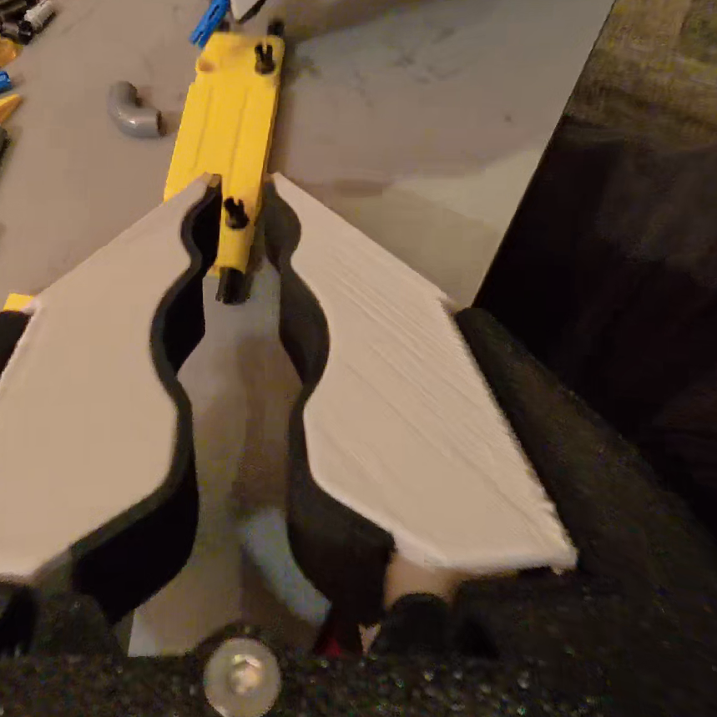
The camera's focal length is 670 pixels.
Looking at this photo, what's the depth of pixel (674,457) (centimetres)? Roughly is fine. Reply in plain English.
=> Pixel (674,457) is at a depth of 19 cm.
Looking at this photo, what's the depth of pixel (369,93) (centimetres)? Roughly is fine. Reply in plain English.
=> Pixel (369,93) is at a depth of 18 cm.
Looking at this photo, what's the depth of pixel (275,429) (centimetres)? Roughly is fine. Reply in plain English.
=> Pixel (275,429) is at a depth of 15 cm.
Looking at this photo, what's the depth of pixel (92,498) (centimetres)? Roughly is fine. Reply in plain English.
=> Pixel (92,498) is at a depth of 7 cm.
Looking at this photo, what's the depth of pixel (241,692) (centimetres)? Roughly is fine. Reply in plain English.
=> Pixel (241,692) is at a depth of 6 cm.
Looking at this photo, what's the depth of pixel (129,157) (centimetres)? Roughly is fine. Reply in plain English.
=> Pixel (129,157) is at a depth of 17 cm.
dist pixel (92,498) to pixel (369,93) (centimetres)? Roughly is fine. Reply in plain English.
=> The distance from pixel (92,498) to pixel (369,93) is 15 cm.
